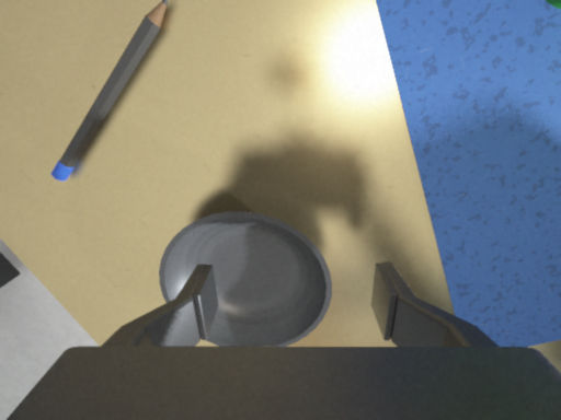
How far would I have to move to get from the pencil at pixel 111,91 to the bowl at pixel 252,278 in a straight line in centimeters?
=> 12
Hey, which is nearer the camera, the bowl at pixel 252,278 or the pencil at pixel 111,91?
=> pencil
I need to know which of pixel 128,140 and pixel 8,406 is farther from the camera.
=> pixel 8,406
At what distance from the camera does pixel 313,177 appear in centimeters?
=> 15
Quick one: depth of pixel 193,267 in centimeters?
=> 17
